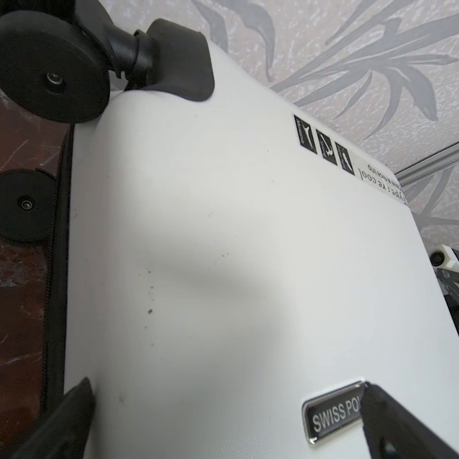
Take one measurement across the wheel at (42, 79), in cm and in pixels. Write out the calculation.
Physical size ≈ 4.5 cm
Opposite edges: (28, 110), (69, 24)
Size in pixels = sqrt((69 - 28)^2 + (110 - 24)^2) = 95 px
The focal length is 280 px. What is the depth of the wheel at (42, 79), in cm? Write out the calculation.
Depth = focal length * physical size / size in pixels = 280 * 4.5 / 95 = 13.3 cm
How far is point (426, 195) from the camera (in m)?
0.736
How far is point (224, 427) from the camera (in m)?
0.095
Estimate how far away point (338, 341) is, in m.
0.150
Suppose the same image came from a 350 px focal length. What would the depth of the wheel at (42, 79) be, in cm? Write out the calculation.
Depth = focal length * physical size / size in pixels = 350 * 4.5 / 95 = 16.6 cm
